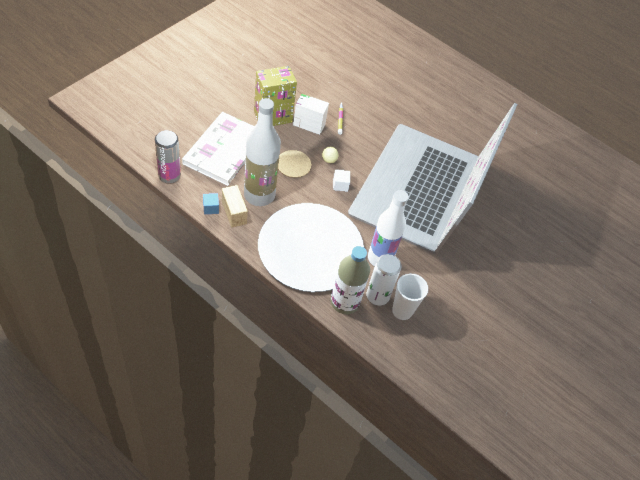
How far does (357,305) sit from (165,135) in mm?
577

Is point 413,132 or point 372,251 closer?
point 372,251

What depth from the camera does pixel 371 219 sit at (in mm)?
1744

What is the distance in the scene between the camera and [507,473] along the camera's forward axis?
1.441 m

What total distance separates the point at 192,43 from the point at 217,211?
0.593 metres

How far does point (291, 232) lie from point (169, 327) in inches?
23.70

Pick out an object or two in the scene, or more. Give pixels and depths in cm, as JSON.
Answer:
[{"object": "book", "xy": [220, 149], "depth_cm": 180.4}, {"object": "plate", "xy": [307, 245], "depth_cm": 169.0}]

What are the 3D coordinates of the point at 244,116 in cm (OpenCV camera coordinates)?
(-19.6, -32.0, 190.3)

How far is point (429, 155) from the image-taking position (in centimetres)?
188.1

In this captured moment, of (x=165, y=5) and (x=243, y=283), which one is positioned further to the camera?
(x=165, y=5)

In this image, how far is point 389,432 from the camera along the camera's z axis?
2.353m

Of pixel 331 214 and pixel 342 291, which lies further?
pixel 331 214

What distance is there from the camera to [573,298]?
169.6cm

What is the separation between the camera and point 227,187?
1.697 meters

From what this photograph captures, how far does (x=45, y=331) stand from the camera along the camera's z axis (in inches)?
73.65

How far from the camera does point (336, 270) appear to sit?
1655mm

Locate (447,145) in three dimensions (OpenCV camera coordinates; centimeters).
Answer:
(33.2, -24.6, 191.0)

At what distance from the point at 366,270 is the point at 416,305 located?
14.6 cm
